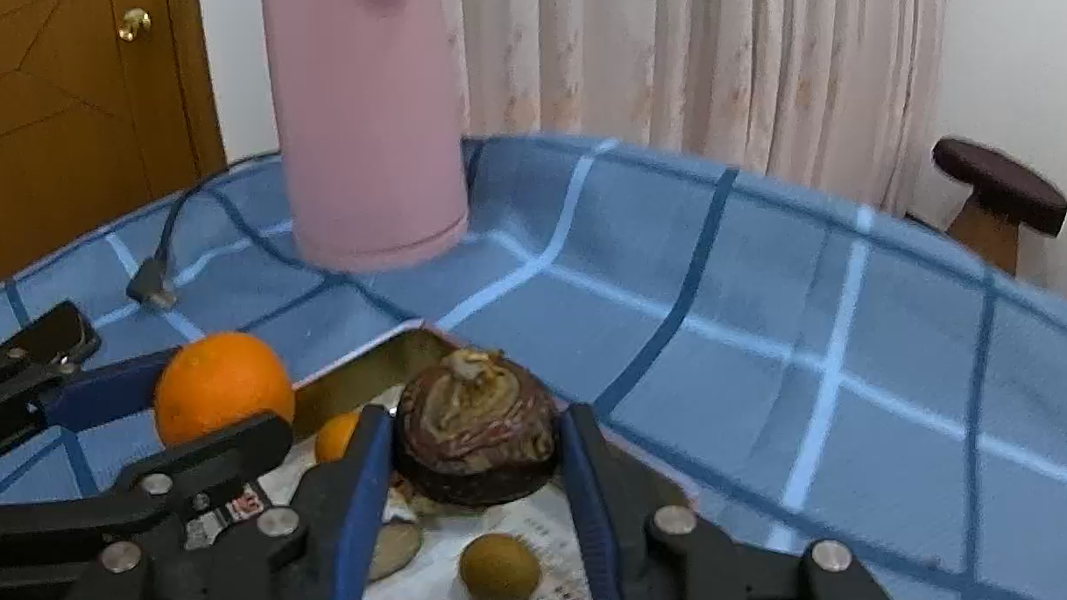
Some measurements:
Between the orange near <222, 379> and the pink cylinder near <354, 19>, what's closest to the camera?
The orange

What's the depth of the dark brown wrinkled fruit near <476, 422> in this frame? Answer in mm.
110 mm

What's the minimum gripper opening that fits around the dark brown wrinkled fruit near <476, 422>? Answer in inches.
1.3 in

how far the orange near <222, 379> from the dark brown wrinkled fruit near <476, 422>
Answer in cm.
7.7 cm

